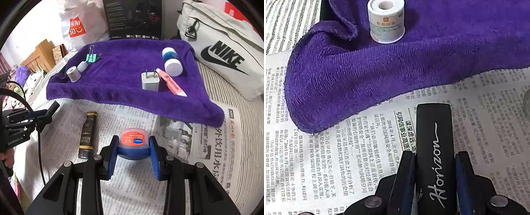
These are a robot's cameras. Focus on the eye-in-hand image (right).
From where this photo was taken, how far away is the newspaper seen at (290,169), in inches? Roughly is fine. 5
Looking at this photo, what's the depth of the spot at (408,57), in inches? Roughly is fine. 5
Let me know the depth of the spot at (275,154). In inches, please. Roughly is fine. 6
What's the z-distance of the spot at (448,65) from the camera, in inches? Roughly is fine. 6
